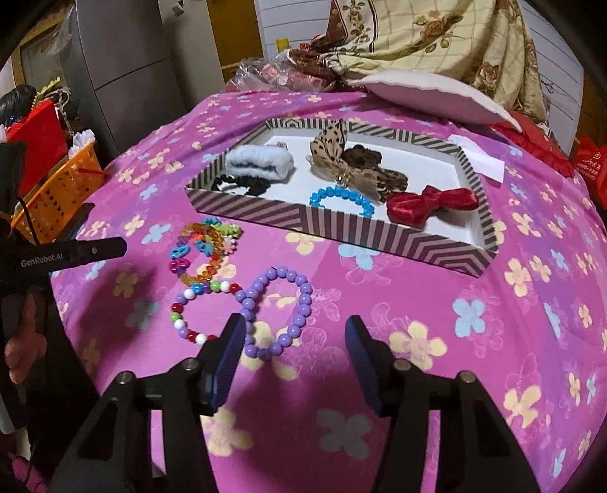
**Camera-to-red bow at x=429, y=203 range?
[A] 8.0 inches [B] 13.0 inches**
[A] 8.0 inches

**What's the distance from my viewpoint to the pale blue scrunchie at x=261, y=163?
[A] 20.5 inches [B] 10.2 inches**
[B] 10.2 inches

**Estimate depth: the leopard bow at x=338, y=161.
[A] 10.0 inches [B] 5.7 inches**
[A] 10.0 inches

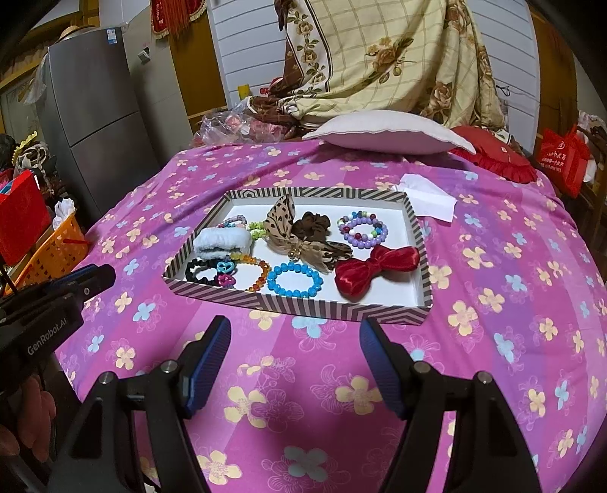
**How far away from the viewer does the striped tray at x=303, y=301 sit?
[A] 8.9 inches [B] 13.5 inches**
[A] 8.9 inches

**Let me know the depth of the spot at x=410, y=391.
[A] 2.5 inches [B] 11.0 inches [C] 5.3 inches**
[A] 2.5 inches

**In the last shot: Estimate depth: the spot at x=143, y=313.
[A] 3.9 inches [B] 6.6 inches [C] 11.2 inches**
[C] 11.2 inches

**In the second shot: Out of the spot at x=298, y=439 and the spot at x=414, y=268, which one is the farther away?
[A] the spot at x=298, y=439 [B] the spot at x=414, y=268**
[B] the spot at x=414, y=268

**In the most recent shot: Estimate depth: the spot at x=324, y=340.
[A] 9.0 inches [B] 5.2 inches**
[A] 9.0 inches

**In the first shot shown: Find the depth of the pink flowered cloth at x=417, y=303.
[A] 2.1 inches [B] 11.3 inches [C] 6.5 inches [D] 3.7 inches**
[C] 6.5 inches

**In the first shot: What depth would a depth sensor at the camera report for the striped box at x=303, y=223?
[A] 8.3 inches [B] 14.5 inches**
[A] 8.3 inches

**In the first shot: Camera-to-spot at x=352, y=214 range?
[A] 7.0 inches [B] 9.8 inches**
[A] 7.0 inches

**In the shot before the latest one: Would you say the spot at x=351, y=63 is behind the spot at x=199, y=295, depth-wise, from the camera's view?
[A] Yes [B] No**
[A] Yes

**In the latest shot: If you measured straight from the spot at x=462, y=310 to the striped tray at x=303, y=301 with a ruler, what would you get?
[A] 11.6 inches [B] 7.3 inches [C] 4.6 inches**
[B] 7.3 inches

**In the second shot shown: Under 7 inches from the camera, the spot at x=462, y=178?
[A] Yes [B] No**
[B] No

